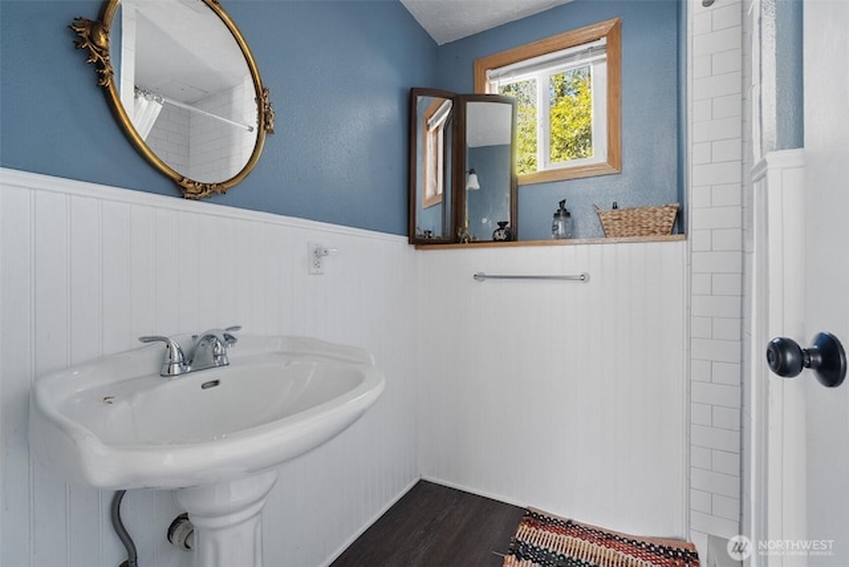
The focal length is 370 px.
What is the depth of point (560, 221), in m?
1.936
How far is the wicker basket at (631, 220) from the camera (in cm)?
159.2
